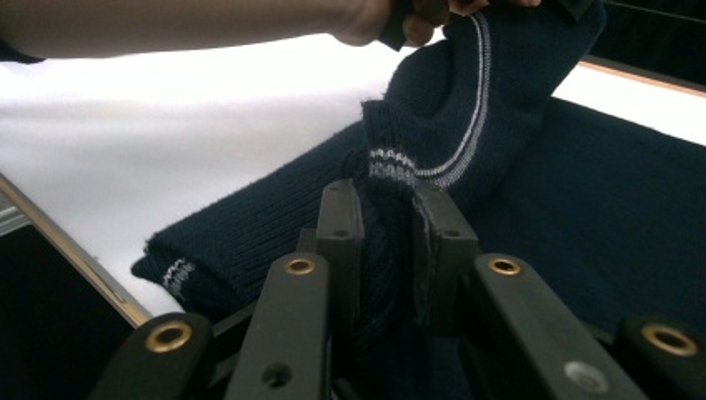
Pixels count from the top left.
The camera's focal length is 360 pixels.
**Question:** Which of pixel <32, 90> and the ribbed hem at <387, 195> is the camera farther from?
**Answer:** Pixel <32, 90>.

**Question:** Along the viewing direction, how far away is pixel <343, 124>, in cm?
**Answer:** Approx. 28.2 centimetres.

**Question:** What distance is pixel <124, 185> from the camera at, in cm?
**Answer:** Approx. 21.0 centimetres.

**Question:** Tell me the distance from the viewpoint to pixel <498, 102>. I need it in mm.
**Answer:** Approx. 200 millimetres.

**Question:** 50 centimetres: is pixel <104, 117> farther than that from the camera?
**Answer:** No.

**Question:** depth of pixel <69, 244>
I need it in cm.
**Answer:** Approx. 18.1 centimetres.

